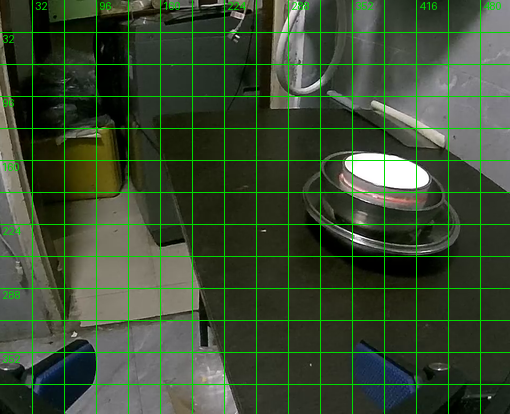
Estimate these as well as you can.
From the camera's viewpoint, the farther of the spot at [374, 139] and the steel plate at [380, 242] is the spot at [374, 139].
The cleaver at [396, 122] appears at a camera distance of 0.741 m.
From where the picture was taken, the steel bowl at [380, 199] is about 0.340 m away.
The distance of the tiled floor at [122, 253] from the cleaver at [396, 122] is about 1.196 m.
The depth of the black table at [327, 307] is 0.306 m.
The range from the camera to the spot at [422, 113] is 0.709 m.
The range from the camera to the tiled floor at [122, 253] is 1.546 m.
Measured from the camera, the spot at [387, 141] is 0.650 m away.
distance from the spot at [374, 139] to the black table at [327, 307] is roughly 0.431 m
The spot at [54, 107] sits 1.591 m from the camera.
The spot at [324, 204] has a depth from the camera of 0.394 m.
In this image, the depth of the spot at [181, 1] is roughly 1.878 m.
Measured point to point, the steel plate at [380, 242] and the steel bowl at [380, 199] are 0.038 m apart.
